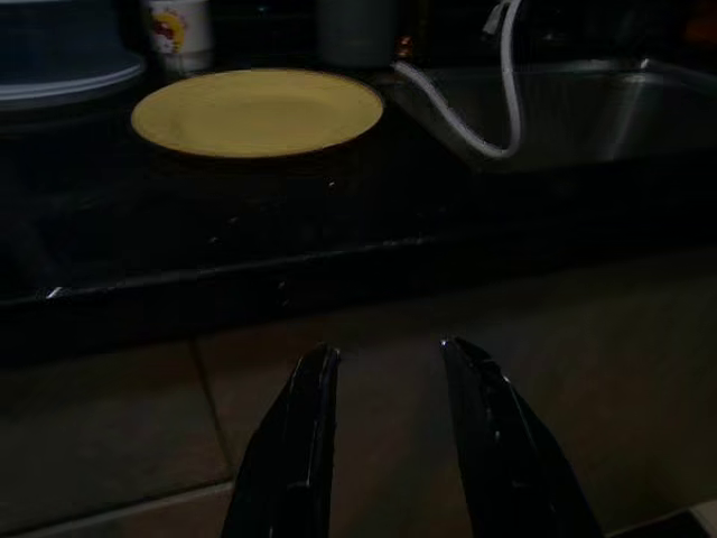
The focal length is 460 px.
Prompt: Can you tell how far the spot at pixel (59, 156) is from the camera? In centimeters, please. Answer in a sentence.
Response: The camera depth at the spot at pixel (59, 156) is 33.7 cm.

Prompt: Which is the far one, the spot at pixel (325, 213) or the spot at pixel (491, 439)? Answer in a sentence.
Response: Comparing the spot at pixel (325, 213) with the spot at pixel (491, 439), the object at greater depth is the spot at pixel (325, 213).

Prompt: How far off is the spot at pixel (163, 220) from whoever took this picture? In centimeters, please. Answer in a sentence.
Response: In camera coordinates, the spot at pixel (163, 220) has a depth of 26.2 cm.

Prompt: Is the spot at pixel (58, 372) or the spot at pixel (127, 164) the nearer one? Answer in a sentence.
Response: For the spot at pixel (58, 372) versus the spot at pixel (127, 164), closer to the camera is the spot at pixel (58, 372).

